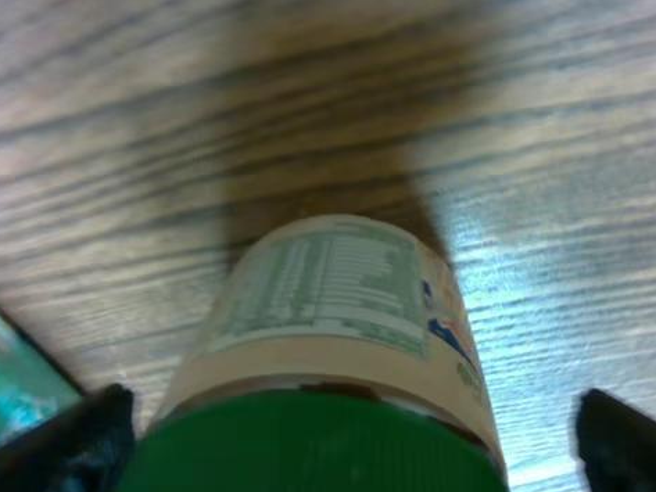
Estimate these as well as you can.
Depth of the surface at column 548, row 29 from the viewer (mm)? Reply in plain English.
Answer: The camera is separated from the surface at column 548, row 29 by 91mm.
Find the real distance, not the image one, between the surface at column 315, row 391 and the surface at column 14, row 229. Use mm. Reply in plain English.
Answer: Measured in 3D, the distance from the surface at column 315, row 391 to the surface at column 14, row 229 is 110mm.
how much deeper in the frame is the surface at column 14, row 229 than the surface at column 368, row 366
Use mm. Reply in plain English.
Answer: Relative to the camera, the surface at column 14, row 229 is deeper than the surface at column 368, row 366 by 61mm.
